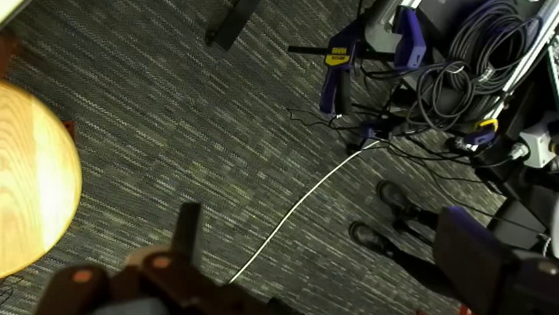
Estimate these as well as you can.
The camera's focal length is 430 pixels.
**how far away is the surface at (489, 266) from the camera in this shot**
0.13 m.

**Which is closer: the surface at (413, 208), the surface at (291, 191)?**
The surface at (291, 191).

**Estimate the camera's range to the surface at (394, 74).**
0.63 m.

**Which object, the surface at (423, 256) or the surface at (540, 246), has more distance to the camera?**
The surface at (423, 256).

**Guess how far the surface at (353, 246) is from the lens.**
2.09 m.

**If you measured straight from the surface at (489, 266) to the surface at (423, 256) with a ruler, what would you get?**
2.35 m.

